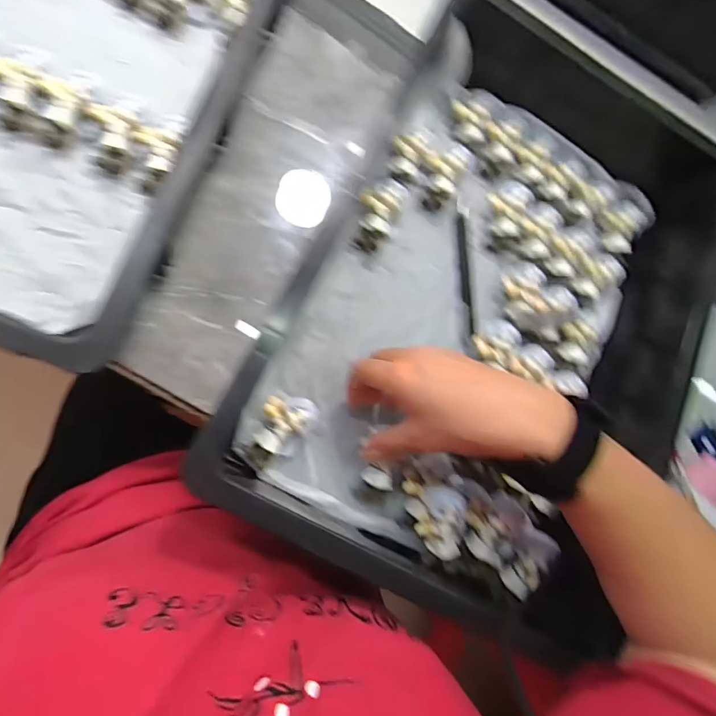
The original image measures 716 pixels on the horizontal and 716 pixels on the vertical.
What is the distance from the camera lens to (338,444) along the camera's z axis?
1.132 ft

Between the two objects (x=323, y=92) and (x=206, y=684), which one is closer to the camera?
(x=206, y=684)

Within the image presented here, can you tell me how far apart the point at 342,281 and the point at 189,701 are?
0.293 m

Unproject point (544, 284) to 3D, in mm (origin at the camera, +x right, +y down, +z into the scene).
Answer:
(162, -65, 405)

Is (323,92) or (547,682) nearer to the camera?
(547,682)

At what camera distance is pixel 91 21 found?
1.110 feet

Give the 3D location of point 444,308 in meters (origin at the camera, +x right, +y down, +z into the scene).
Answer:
(0.074, -0.044, 0.397)

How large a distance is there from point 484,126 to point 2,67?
1.298 feet

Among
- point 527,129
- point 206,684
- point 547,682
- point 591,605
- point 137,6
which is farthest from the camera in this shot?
point 527,129

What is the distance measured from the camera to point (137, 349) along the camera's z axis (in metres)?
0.316

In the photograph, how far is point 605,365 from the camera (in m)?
0.429

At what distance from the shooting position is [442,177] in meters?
0.395

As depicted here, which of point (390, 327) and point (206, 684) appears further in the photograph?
point (390, 327)

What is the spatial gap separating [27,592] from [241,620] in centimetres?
12.6

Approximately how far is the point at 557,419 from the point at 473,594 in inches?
6.17

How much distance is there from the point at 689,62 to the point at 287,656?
26.81 inches

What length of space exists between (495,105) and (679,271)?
224mm

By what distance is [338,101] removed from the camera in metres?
0.402

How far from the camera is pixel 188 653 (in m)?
0.207

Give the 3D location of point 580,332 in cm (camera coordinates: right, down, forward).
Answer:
(19.1, -2.2, 40.5)

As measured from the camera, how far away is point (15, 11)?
1.045 feet

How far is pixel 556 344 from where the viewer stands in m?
0.410

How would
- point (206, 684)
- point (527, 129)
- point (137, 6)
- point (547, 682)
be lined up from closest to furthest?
1. point (206, 684)
2. point (547, 682)
3. point (137, 6)
4. point (527, 129)
